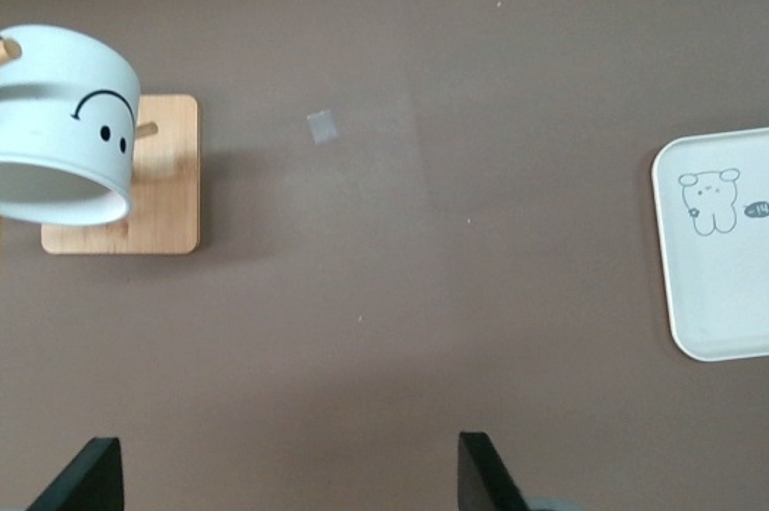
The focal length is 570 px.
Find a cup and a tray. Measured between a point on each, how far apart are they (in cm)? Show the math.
Cup: at (46, 137), depth ≈ 28.8 cm
Tray: at (725, 185), depth ≈ 55.8 cm
Gap across the image ≈ 53.5 cm
Depth gap = 55.8 − 28.8 = 27.0 cm
Straight-line distance = √(gap across the image² + depth gap²) = √(53.5² + 27.0²) = 59.9 cm
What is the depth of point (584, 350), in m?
0.560
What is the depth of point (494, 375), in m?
0.563
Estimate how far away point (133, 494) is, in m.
0.573
